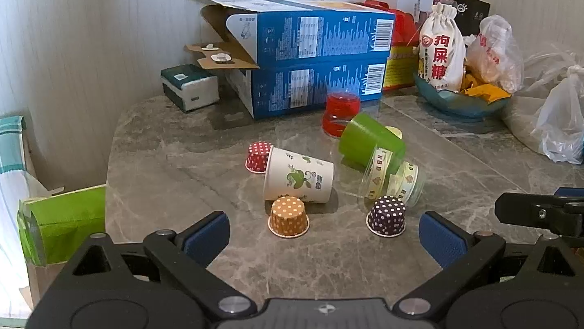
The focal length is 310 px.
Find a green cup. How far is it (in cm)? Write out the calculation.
Pixel: (363, 134)
Opposite edges: (360, 165), (385, 127)
Apparent size = √((385 − 360)² + (165 − 127)²) = 45 px
True size ≈ 6.4 cm
Depth = focal length × true size ÷ apparent size = 310 × 6.4 ÷ 45 = 44.1 cm
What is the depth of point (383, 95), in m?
0.700
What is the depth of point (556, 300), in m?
0.049
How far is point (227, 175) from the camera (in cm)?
41.2
